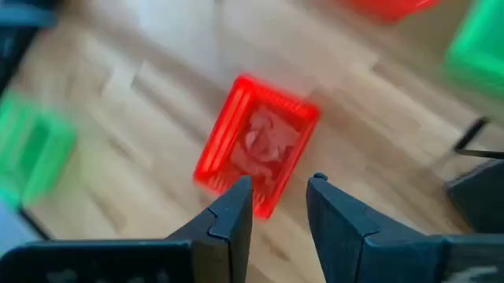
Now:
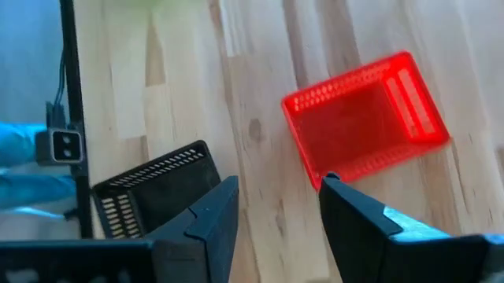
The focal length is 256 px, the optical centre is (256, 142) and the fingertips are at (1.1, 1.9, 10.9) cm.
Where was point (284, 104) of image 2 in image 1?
[197, 178]
